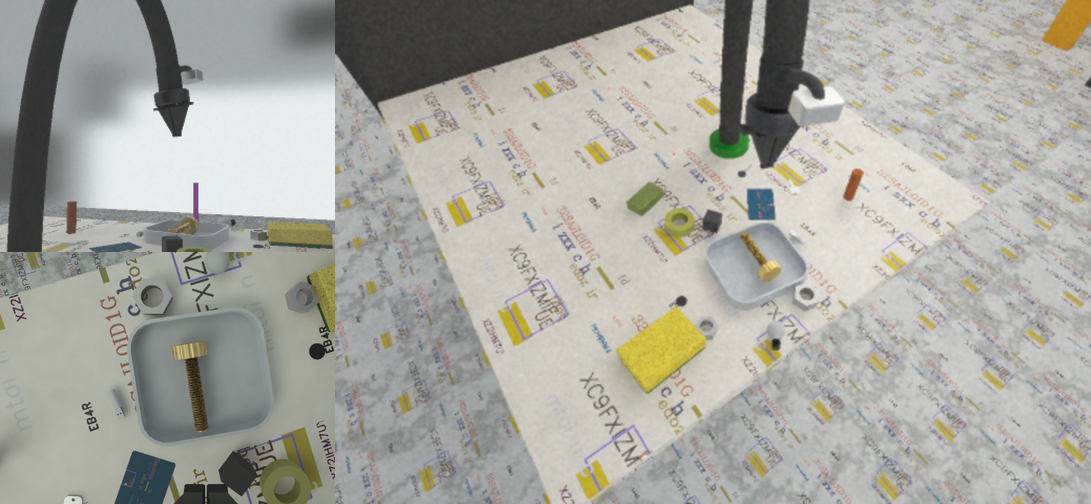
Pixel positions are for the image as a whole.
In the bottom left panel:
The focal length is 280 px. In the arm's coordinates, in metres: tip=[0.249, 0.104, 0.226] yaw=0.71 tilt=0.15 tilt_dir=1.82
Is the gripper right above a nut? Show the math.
Nut: at (147, 286)
Spot straight below the gripper: (194, 399)
Error right in the image ≈ -0.052 m
Error up in the image ≈ 0.125 m
Image right, in the arm's axes = (cos(yaw), sin(yaw)) = (cos(0.71), sin(0.71)) = (0.758, 0.652)
Image up, in the arm's axes = (-sin(yaw), cos(yaw)) = (-0.652, 0.758)
Move = error right × image right + error up × image up = -0.052 × (0.758, 0.652) + 0.125 × (-0.652, 0.758) = (-0.121, 0.061) m
New position = tip + move = (0.249, 0.104) + (-0.121, 0.061) = (0.128, 0.165) m
Length of the move = √((-0.121)² + 0.061²) = 0.136 m
Lined up (within 0.02 m)? 0.136 ≥ 0.02, so no
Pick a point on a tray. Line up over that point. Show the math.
Tray: at (221, 374)
Spot straight below the gripper: (194, 399)
Error right in the image ≈ 0.032 m
Error up in the image ≈ 0.024 m
Image right, in the arm's axes = (cos(yaw), sin(yaw)) = (cos(0.71), sin(0.71)) = (0.758, 0.652)
Image up, in the arm's axes = (-sin(yaw), cos(yaw)) = (-0.652, 0.758)
Move = error right × image right + error up × image up = 0.032 × (0.758, 0.652) + 0.024 × (-0.652, 0.758) = (0.009, 0.039) m
New position = tip + move = (0.249, 0.104) + (0.009, 0.039) = (0.258, 0.143) m
Length of the move = √(0.009² + 0.039²) = 0.040 m
Already lined up (within 0.02 m)? 0.040 ≥ 0.02, so no
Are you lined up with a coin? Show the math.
Coin: at (317, 351)
Spot straight below the gripper: (194, 399)
Error right in the image ≈ 0.151 m
Error up in the image ≈ 0.051 m
Image right, in the arm's axes = (cos(yaw), sin(yaw)) = (cos(0.71), sin(0.71)) = (0.758, 0.652)
Image up, in the arm's axes = (-sin(yaw), cos(yaw)) = (-0.652, 0.758)
Move = error right × image right + error up × image up = 0.151 × (0.758, 0.652) + 0.051 × (-0.652, 0.758) = (0.081, 0.137) m
New position = tip + move = (0.249, 0.104) + (0.081, 0.137) = (0.330, 0.241) m
Length of the move = √(0.081² + 0.137²) = 0.159 m
Lined up (within 0.02 m)? 0.159 ≥ 0.02, so no
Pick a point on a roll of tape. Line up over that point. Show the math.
Roll of tape: at (290, 497)
Spot straight below the gripper: (194, 399)
Error right in the image ≈ 0.115 m
Error up in the image ≈ -0.124 m
Image right, in the arm's axes = (cos(yaw), sin(yaw)) = (cos(0.71), sin(0.71)) = (0.758, 0.652)
Image up, in the arm's axes = (-sin(yaw), cos(yaw)) = (-0.652, 0.758)
Move = error right × image right + error up × image up = 0.115 × (0.758, 0.652) + (-0.124) × (-0.652, 0.758) = (0.168, -0.019) m
New position = tip + move = (0.249, 0.104) + (0.168, -0.019) = (0.417, 0.085) m
Length of the move = √(0.168² + (-0.019)²) = 0.169 m
Already lined up (within 0.02 m)? 0.169 ≥ 0.02, so no
